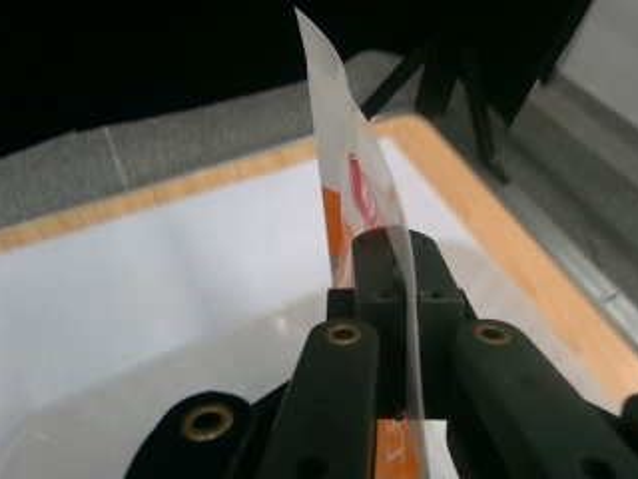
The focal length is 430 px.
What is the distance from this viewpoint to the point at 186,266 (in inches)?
12.80

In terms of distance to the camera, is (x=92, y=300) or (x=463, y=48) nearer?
(x=92, y=300)

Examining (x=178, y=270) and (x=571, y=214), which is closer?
(x=178, y=270)

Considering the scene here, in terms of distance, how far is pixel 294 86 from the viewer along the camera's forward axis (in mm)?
1451

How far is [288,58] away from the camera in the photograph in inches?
50.84

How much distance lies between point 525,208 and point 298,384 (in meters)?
1.32

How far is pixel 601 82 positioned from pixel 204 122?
1337 mm

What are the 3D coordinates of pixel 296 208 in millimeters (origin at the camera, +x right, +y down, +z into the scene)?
(-18, -26, 362)

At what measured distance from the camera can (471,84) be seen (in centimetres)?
123.8

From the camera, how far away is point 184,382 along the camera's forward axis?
21.3 cm

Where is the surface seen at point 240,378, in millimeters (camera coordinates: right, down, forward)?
(-42, 74, 236)

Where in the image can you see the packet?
(355, 170)

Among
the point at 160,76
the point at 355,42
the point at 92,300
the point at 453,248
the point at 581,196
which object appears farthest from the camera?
the point at 355,42

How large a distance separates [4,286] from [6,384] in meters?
0.07

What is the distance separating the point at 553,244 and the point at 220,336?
3.884 ft

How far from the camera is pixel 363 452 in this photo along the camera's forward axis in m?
0.05

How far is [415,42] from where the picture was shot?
1.35 meters

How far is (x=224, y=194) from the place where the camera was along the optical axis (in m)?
0.37
